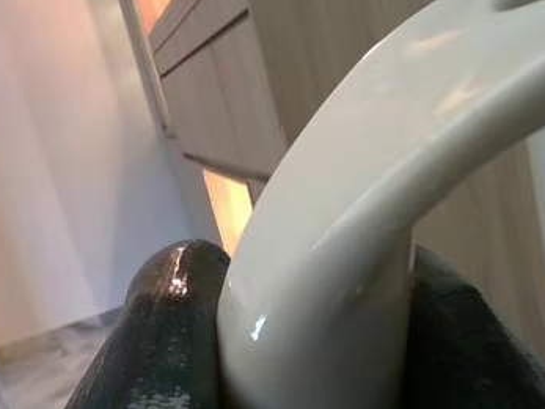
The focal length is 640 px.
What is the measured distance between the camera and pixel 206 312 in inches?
2.62

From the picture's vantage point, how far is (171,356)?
6.0cm

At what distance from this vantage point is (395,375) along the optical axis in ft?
0.214

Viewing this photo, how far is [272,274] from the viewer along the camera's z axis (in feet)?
0.201

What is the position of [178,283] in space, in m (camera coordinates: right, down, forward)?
(-0.010, 0.009, 0.070)

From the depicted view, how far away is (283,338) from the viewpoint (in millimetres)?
60

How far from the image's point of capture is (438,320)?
68mm

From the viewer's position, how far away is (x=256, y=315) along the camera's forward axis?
61 mm

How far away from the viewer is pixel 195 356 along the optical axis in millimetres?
61

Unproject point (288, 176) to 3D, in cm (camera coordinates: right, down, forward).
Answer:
(0.1, -0.3, 6.6)

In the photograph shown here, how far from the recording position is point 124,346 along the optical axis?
0.203 ft

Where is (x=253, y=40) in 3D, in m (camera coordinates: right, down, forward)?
(-0.034, -0.276, 1.099)
